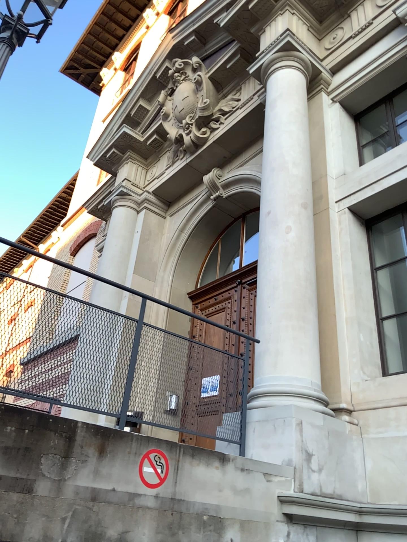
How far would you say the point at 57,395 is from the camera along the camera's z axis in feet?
8.77

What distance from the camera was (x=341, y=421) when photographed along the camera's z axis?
3.79m

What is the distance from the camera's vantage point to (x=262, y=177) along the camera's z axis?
4941mm

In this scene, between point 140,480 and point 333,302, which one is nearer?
point 140,480

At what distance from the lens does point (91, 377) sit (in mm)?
2857

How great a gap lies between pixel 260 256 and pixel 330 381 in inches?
53.3

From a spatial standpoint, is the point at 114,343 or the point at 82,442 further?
the point at 114,343

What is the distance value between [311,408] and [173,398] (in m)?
1.15

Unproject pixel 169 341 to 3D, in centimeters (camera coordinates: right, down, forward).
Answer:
(-25, 57, 335)

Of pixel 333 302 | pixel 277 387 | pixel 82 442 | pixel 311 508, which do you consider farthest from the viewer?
pixel 333 302

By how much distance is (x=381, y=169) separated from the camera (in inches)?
177

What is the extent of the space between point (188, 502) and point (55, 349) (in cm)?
119

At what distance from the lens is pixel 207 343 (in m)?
3.59

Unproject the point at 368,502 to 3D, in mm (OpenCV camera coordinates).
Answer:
(1212, 1726, 3268)

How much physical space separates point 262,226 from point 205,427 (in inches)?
85.3

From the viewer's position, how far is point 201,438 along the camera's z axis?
10.6ft

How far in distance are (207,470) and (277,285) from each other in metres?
1.98

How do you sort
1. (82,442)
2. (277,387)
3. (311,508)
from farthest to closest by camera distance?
(277,387) > (311,508) > (82,442)

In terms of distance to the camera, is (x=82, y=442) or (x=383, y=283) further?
(x=383, y=283)

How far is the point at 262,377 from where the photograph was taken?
384 cm

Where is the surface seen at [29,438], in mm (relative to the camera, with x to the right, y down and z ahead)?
(-815, 815, 2109)

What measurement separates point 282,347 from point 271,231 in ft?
4.11

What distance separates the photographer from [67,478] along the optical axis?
216 centimetres
